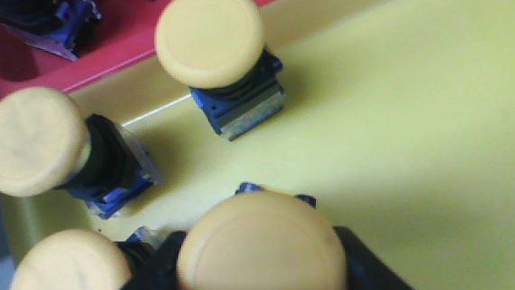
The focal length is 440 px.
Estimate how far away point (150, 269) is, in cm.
9.2
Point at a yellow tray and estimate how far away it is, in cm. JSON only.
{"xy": [414, 126], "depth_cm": 21.1}
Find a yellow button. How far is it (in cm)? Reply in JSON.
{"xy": [262, 264], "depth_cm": 9.1}
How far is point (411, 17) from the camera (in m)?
0.226
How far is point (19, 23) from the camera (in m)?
0.213
